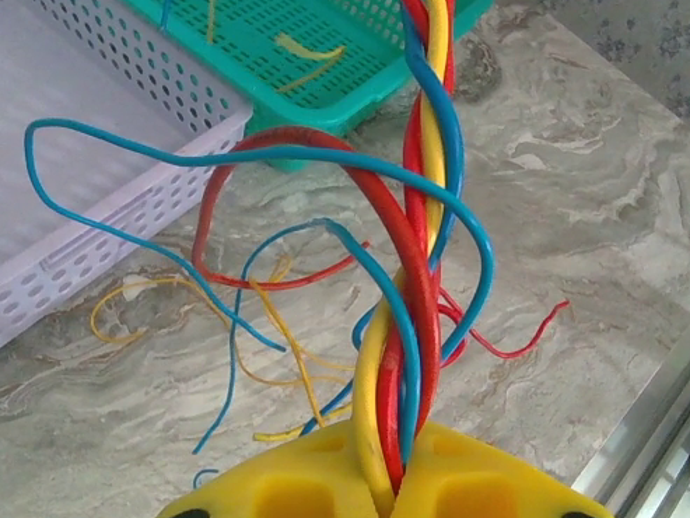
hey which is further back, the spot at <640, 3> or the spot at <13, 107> spot at <640, 3>
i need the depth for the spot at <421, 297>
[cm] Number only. 7.3
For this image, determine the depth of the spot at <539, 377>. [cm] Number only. 40.0
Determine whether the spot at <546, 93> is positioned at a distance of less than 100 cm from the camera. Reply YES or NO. YES
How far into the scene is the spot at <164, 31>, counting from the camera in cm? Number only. 36.1
